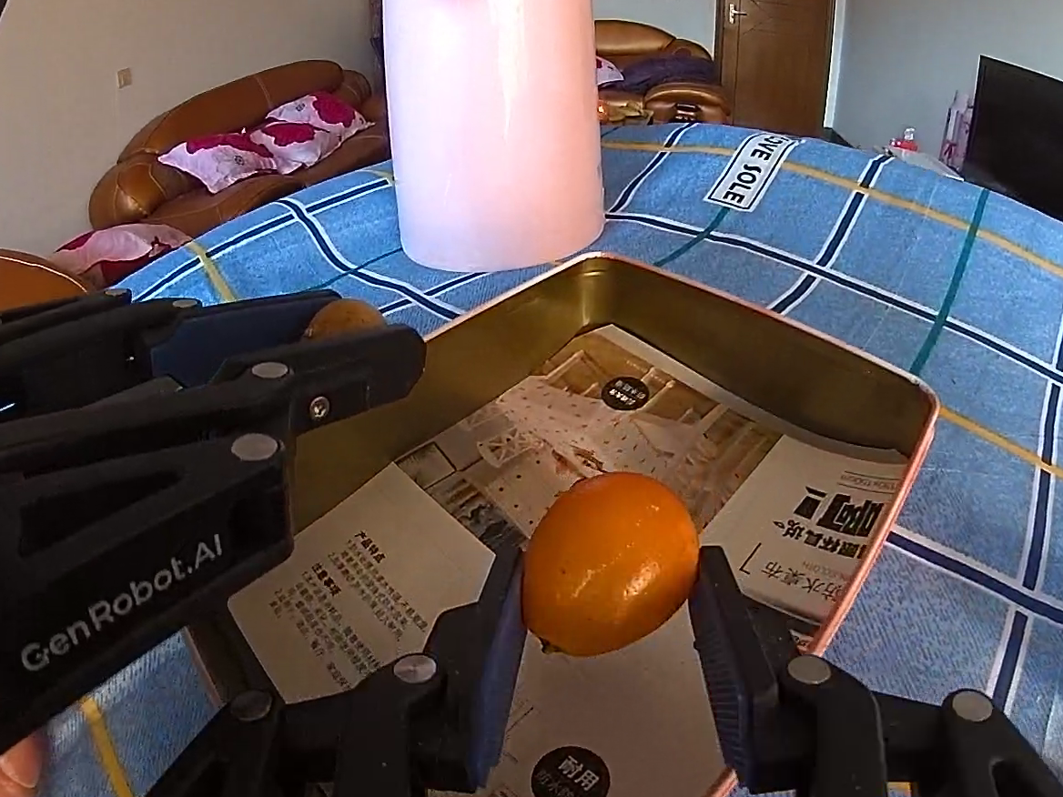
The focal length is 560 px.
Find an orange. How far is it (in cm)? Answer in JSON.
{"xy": [611, 557], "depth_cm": 10.2}
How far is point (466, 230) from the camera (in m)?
0.30
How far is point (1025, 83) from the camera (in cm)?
110.7
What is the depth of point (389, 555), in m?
0.17
